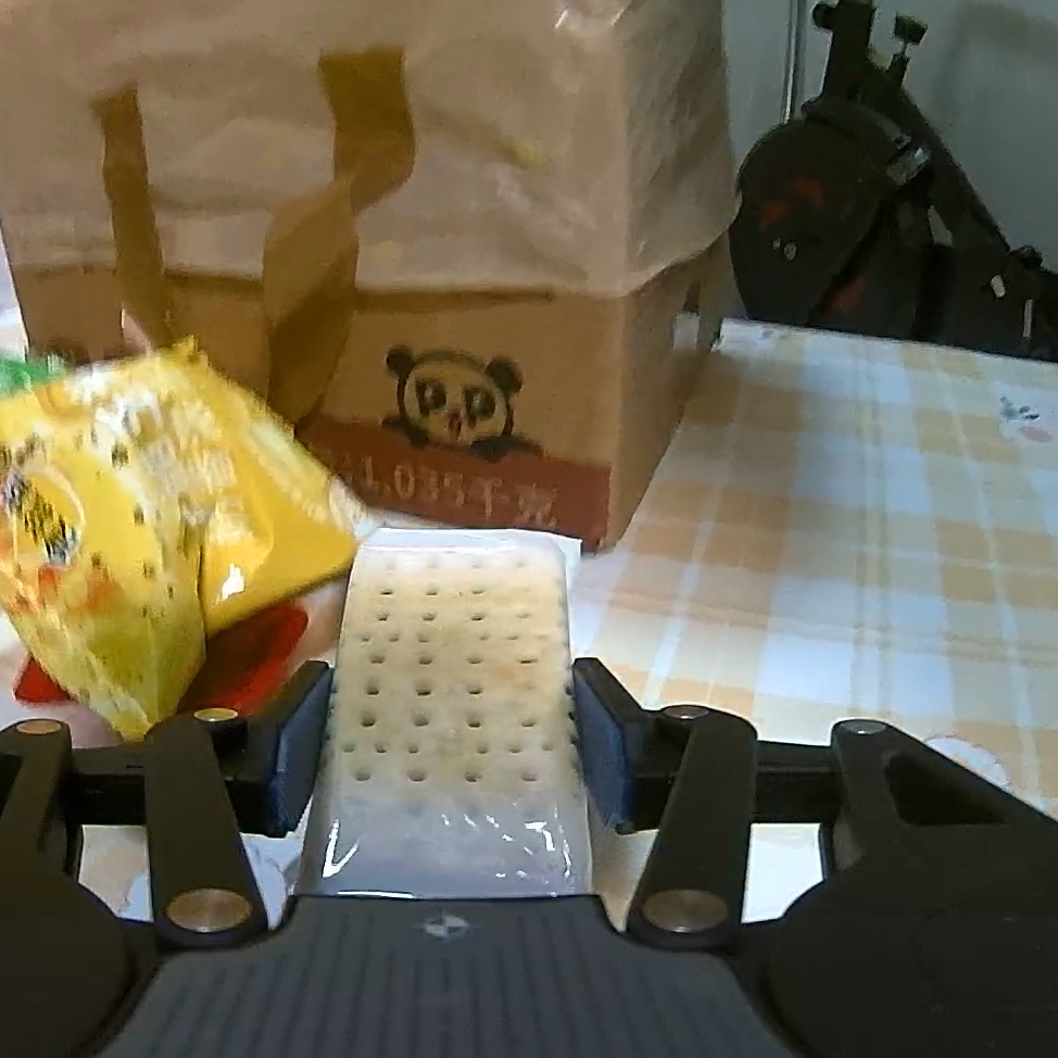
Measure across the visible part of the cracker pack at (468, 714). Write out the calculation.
Physical size ≈ 3.8 cm
Edge pixels: (332, 712), (571, 717)
Size in the image = √((571 - 332)² + (717 - 712)²) = 239 px
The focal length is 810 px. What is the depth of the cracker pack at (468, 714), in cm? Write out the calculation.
Depth = focal length × physical size / size in the image = 810 × 3.8 / 239 = 12.9 cm
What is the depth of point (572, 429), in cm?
23.8
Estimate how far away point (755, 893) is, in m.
0.145
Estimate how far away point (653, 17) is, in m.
0.190
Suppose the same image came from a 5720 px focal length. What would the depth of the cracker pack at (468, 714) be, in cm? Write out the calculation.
Depth = focal length × physical size / size in the image = 5720 × 3.8 / 239 = 90.9 cm
